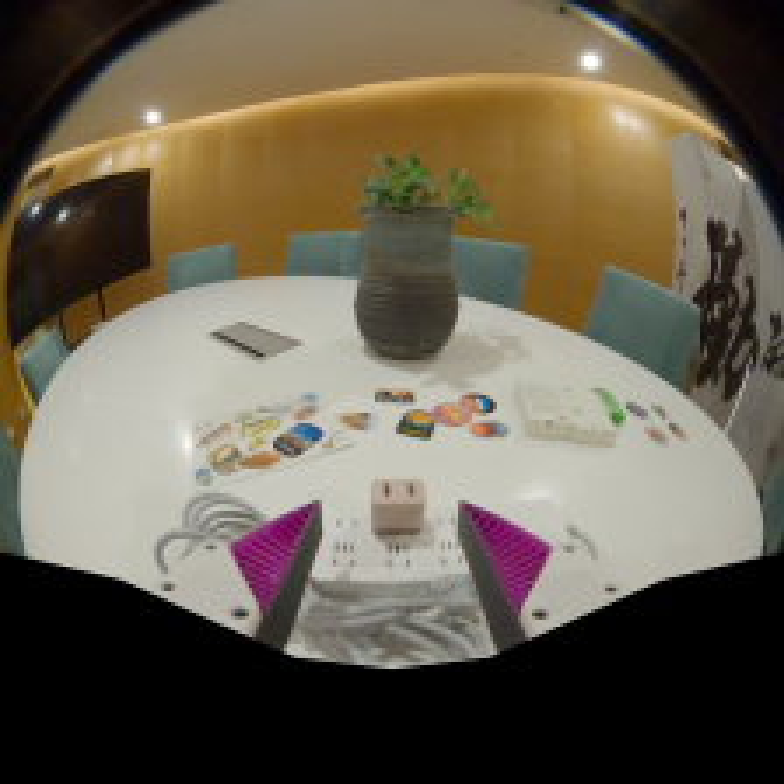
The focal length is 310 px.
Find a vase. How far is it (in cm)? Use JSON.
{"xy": [407, 302], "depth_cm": 49.1}
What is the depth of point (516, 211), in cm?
202.4
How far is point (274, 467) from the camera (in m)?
0.330
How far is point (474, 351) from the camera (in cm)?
62.8
